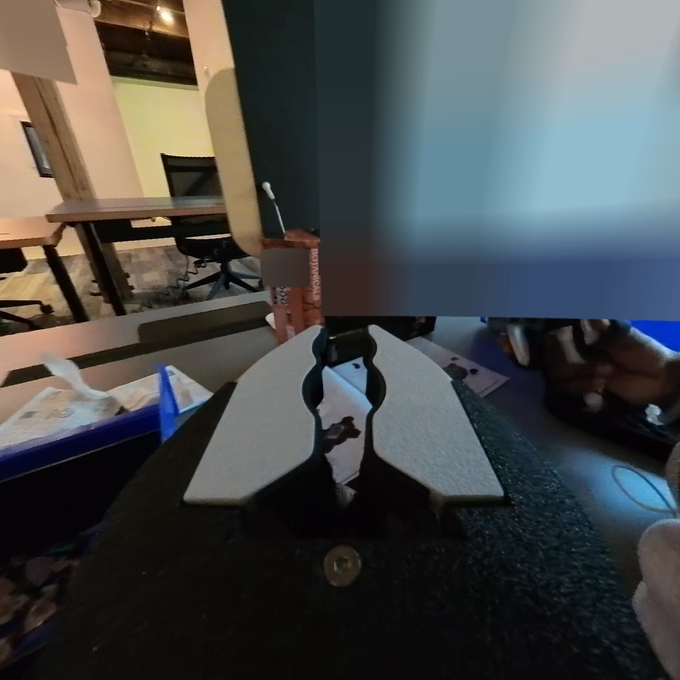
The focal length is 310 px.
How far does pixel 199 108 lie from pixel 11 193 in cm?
279.9

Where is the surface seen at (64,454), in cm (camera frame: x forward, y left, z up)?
(27.4, 24.5, -10.3)

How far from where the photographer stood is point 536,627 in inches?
1.62

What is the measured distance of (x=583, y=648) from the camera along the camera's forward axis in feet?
0.129

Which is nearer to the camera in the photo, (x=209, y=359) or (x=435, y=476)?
(x=435, y=476)

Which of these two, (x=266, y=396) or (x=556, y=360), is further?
(x=556, y=360)

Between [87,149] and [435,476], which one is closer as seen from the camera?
[435,476]

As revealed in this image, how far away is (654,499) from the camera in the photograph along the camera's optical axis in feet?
0.926

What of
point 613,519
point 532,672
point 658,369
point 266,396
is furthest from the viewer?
point 658,369

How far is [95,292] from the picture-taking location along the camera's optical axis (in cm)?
263.4

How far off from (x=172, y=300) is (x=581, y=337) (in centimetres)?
268.8

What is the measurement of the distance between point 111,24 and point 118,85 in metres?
1.111

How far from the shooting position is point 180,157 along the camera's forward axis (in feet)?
7.556

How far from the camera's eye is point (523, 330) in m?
0.322

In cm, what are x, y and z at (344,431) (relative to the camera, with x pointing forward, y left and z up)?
(35.5, -0.4, -10.7)

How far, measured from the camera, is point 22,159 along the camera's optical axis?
412.7 centimetres

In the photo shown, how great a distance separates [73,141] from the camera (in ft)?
6.687

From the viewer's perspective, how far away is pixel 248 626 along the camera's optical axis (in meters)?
0.042

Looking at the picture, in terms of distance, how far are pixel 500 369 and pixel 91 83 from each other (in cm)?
604.0

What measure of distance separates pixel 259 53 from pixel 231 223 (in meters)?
0.218

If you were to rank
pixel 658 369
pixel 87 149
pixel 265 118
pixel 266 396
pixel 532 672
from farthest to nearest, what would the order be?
1. pixel 87 149
2. pixel 265 118
3. pixel 658 369
4. pixel 266 396
5. pixel 532 672

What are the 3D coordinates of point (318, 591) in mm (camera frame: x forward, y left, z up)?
(46, 3, -38)

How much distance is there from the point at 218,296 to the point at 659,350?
2554 mm
